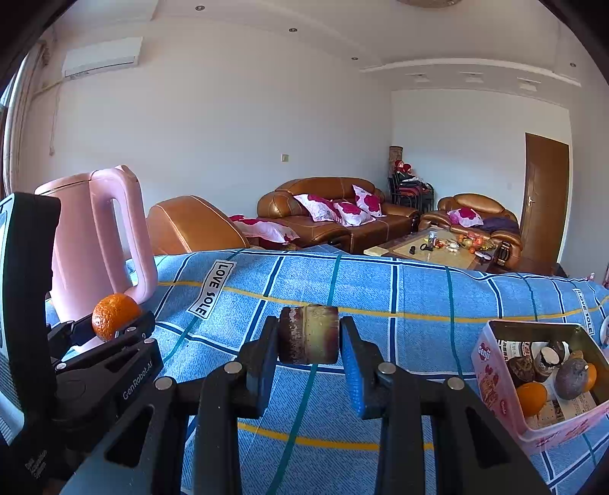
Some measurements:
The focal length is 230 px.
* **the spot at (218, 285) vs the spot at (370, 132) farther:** the spot at (370, 132)
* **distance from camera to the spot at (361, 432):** 0.5 feet
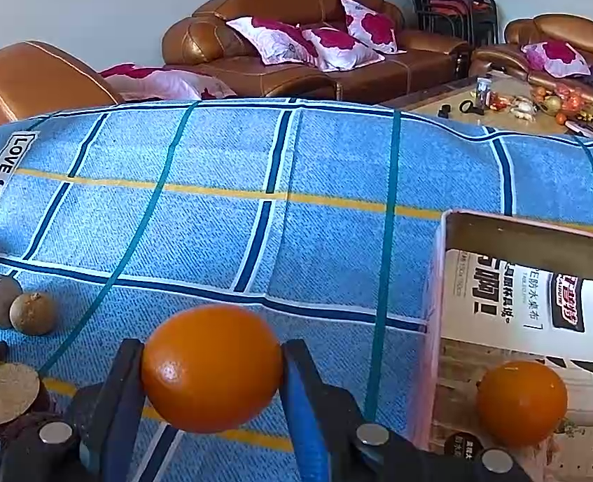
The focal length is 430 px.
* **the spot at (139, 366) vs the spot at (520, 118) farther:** the spot at (520, 118)
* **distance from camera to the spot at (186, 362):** 0.3 feet
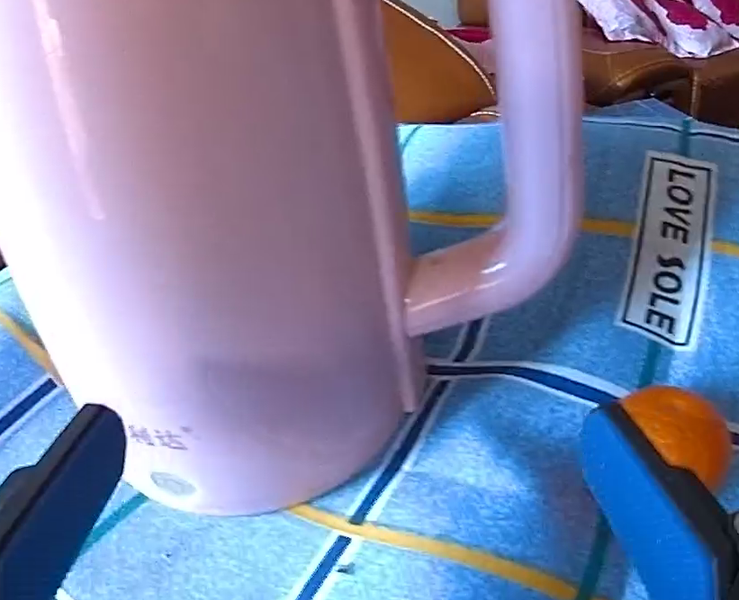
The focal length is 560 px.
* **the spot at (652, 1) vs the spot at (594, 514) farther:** the spot at (652, 1)
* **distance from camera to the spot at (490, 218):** 0.8 feet
